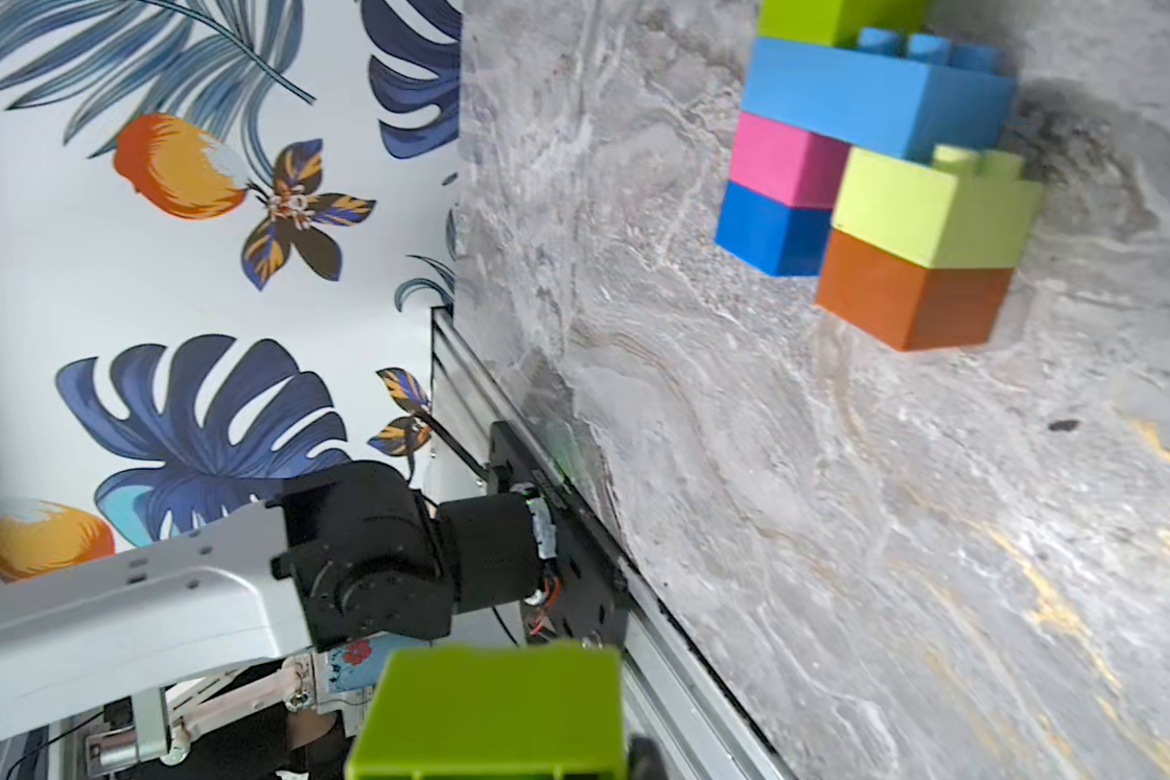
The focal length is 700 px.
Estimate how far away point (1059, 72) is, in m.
0.157
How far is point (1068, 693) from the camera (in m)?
0.165
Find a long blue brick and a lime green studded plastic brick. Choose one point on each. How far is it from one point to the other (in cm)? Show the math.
Long blue brick: pixel (896, 96), depth: about 16.0 cm
Lime green studded plastic brick: pixel (486, 723), depth: about 8.5 cm
Difference in the image plane: about 12.8 cm
Depth difference = 16.0 - 8.5 = 7.5 cm
Total distance = sqrt(difference in the image plane^2 + depth difference^2) = sqrt(12.8^2 + 7.5^2) = 14.8 cm
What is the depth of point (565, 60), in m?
0.385
